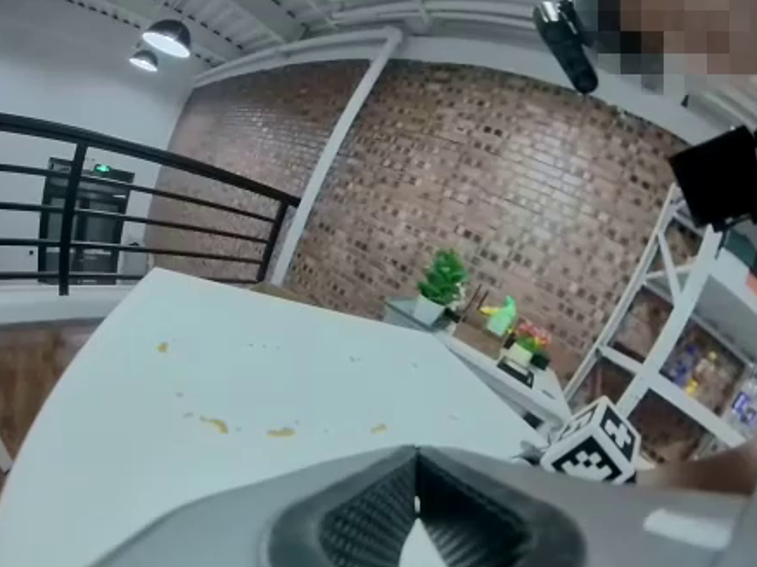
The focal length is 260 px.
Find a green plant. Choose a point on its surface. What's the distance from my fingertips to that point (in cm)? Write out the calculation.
Where the fingertips would meet: pixel (420, 434), depth ≈ 11.0 cm
Green plant: pixel (441, 282), depth ≈ 89.4 cm
Forward = object depth − fingertip depth = 89.4 − 11.0 = 78.4 cm
Right of the fingertips ≈ 12.9 cm
Down from the fingertips ≈ -16.3 cm
Total distance = √(forward² + right² + down²) = √(78.4² + 12.9² + (-16.3)²) = 81.1 cm
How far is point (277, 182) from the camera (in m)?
2.143
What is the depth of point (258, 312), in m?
0.489
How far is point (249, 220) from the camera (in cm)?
236.2
